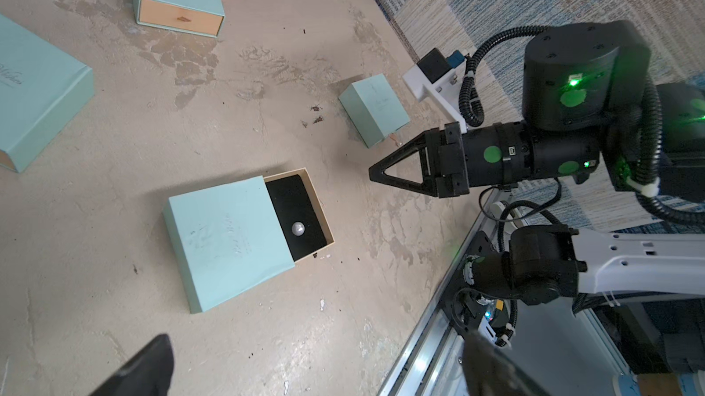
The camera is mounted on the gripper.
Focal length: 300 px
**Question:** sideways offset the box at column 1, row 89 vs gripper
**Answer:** 218 mm to the left

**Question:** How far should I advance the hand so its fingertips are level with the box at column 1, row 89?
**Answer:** 142 mm

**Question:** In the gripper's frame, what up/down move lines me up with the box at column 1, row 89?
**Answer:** 47 mm up

